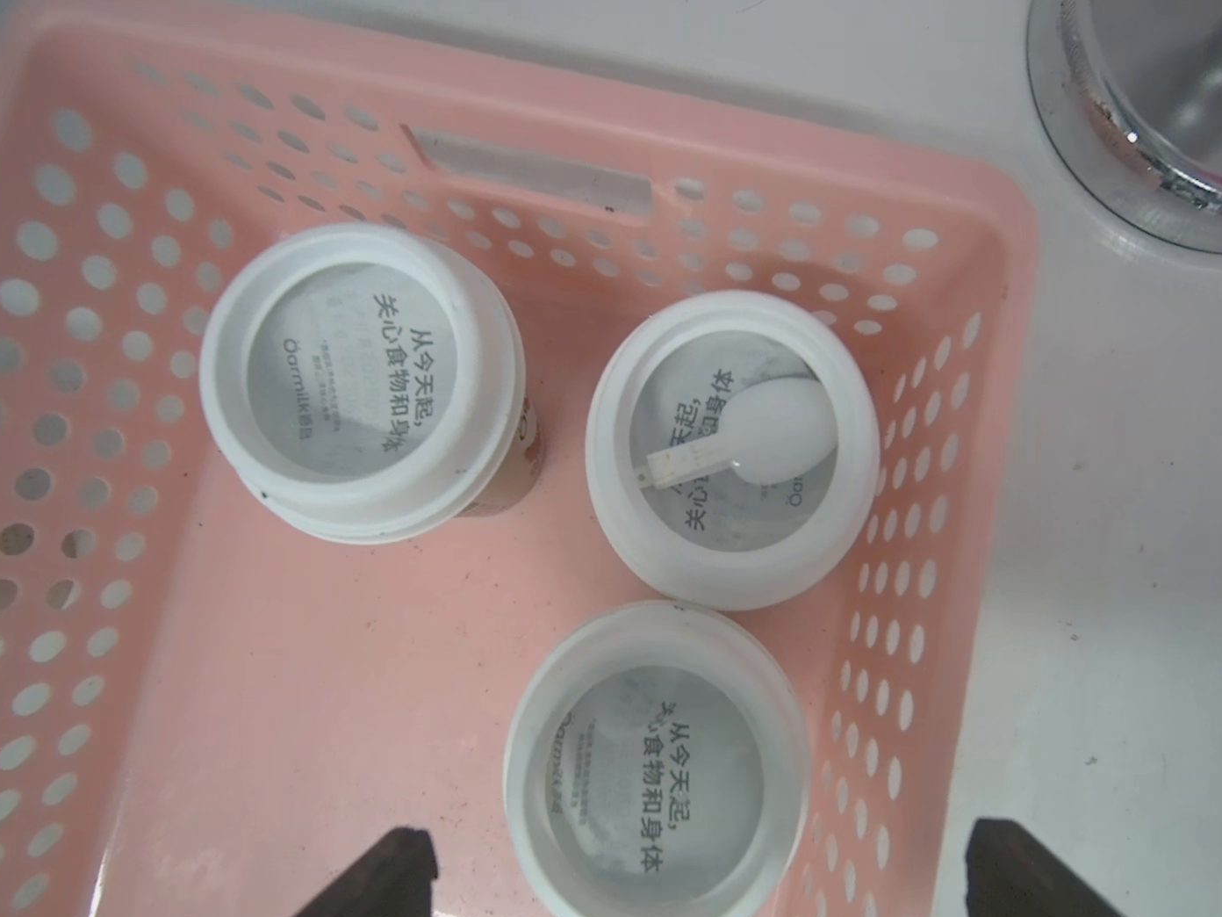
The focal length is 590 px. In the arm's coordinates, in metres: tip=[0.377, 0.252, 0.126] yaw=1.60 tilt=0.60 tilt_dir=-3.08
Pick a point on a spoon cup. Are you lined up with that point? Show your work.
Spoon cup: at (733, 451)
Where the gripper would land, going straight down: (681, 763)
Offset right in the image: about 0.012 m
Offset up in the image: about 0.069 m
Image right, in the arm's axes = (cos(yaw), sin(yaw)) = (cos(1.60), sin(1.60)) = (-0.029, 1.000)
Image up, in the arm's axes = (-sin(yaw), cos(yaw)) = (-1.000, -0.029)
Move = offset right * image right + offset up * image up = 0.012 * (-0.029, 1.000) + 0.069 * (-1.000, -0.029) = (-0.069, 0.010) m
New position = tip + move = (0.377, 0.252) + (-0.069, 0.010) = (0.308, 0.262) m
Distance to move = sqrt((-0.069)^2 + 0.010^2) = 0.070 m
Lined up (within 0.02 m)? 0.070 >= 0.02, so no
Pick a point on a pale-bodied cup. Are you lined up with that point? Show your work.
Pale-bodied cup: at (361, 383)
Where the gripper would land, going straight down: (681, 763)
Offset right in the image: about -0.078 m
Offset up in the image: about 0.083 m
Image right, in the arm's axes = (cos(yaw), sin(yaw)) = (cos(1.60), sin(1.60)) = (-0.029, 1.000)
Image up, in the arm's axes = (-sin(yaw), cos(yaw)) = (-1.000, -0.029)
Move = offset right * image right + offset up * image up = -0.078 * (-0.029, 1.000) + 0.083 * (-1.000, -0.029) = (-0.081, -0.080) m
New position = tip + move = (0.377, 0.252) + (-0.081, -0.080) = (0.296, 0.172) m
Distance to move = sqrt((-0.081)^2 + (-0.080)^2) = 0.114 m
Lined up (within 0.02 m)? 0.114 >= 0.02, so no
